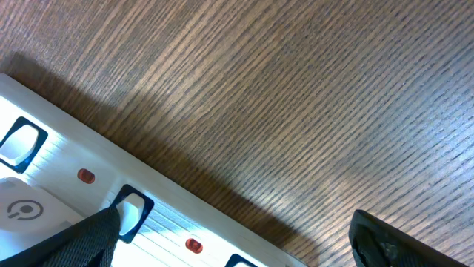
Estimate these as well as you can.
<question>is the switch at 17,147 left of the jaws
(Y/N)</question>
<answer>Y.</answer>
<question>Going 30 mm along the direction the fingers point: short of the switch at 17,147 still? (Y/N)</question>
<answer>N.</answer>
<question>Identify whether the end effector should move up or down in the wrist image to point at the switch at 17,147.</question>
<answer>up</answer>
